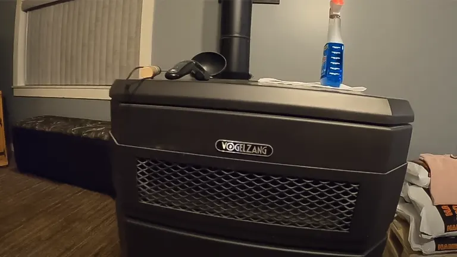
Question: Estimate depth: the camouflage cushion. In metres, please.
Answer: The camouflage cushion has a depth from the camera of 3.96 m.

Question: Depth of the padded bench from the viewer (metres)?
Answer: The padded bench has a depth from the camera of 3.94 m.

Question: How far away does the window sill sit from the point where this was shot (metres)?
Answer: The window sill has a depth from the camera of 4.59 m.

